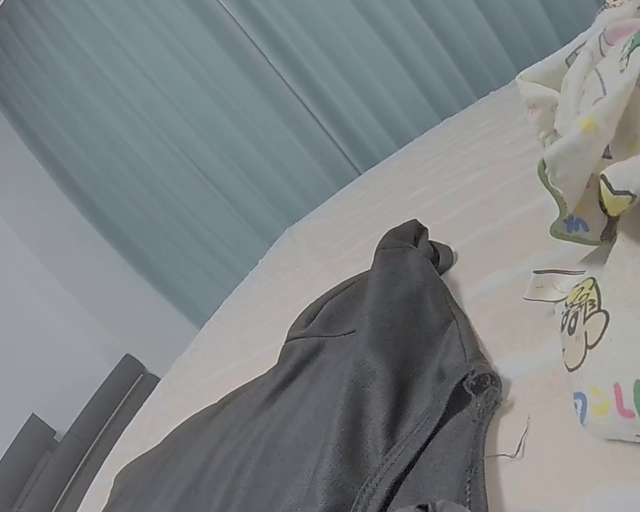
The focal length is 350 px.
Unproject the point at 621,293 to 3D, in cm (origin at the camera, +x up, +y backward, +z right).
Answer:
(-0.8, -8.8, 9.7)

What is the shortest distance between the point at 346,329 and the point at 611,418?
0.212 meters

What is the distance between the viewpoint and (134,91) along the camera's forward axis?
1803mm

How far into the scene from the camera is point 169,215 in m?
2.187

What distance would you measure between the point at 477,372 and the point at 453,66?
4.831ft

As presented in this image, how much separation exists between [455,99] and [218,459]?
1.477 metres

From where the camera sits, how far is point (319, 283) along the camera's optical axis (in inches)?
18.98

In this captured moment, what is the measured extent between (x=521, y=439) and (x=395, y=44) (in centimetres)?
153.8

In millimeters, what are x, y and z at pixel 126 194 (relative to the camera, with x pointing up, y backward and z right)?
(403, -2172, -1196)

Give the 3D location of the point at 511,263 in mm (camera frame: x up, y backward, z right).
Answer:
(-1, -206, 121)

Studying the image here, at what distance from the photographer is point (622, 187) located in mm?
85

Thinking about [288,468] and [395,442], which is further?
[288,468]

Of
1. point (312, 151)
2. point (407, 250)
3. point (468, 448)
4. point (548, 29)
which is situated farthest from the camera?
point (312, 151)

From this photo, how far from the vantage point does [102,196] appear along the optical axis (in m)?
2.213

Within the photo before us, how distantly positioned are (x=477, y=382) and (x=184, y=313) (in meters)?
2.725

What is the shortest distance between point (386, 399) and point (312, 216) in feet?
3.791

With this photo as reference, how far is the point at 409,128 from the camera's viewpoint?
4.785 ft

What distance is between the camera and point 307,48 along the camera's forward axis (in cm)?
144.8

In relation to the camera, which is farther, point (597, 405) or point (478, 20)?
point (478, 20)

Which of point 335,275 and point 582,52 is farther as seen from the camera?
point 335,275

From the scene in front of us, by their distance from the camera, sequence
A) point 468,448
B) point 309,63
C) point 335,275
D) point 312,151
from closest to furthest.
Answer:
point 468,448, point 335,275, point 309,63, point 312,151

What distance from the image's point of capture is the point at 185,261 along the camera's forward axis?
235.2 centimetres

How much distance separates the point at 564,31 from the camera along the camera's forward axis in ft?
3.488
